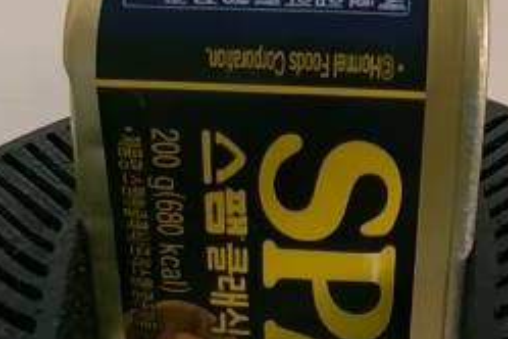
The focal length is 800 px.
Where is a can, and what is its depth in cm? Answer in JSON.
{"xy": [276, 70], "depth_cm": 8.9}
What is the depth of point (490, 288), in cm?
8.8
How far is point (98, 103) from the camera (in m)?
0.09
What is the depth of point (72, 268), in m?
0.09
